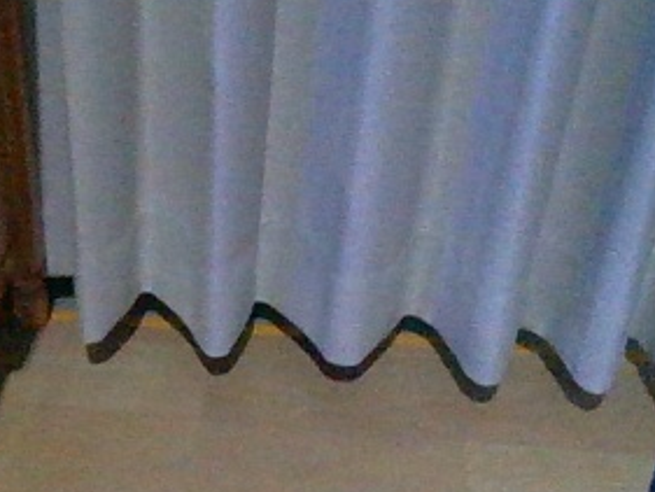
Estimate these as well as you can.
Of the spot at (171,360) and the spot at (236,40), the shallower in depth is the spot at (236,40).
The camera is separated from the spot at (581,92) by 86.6 centimetres.
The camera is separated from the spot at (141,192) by 90.5 centimetres.
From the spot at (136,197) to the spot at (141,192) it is 0.7 centimetres.
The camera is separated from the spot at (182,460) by 84.2 centimetres.
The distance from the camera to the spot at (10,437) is 84.4 centimetres.
